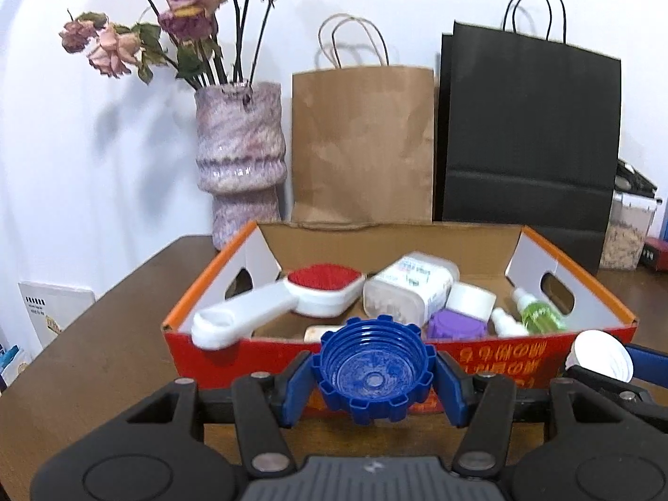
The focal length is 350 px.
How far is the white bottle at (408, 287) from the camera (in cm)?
32.8
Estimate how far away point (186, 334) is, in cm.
18.5
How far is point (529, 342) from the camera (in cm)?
19.7
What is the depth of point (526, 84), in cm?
37.3
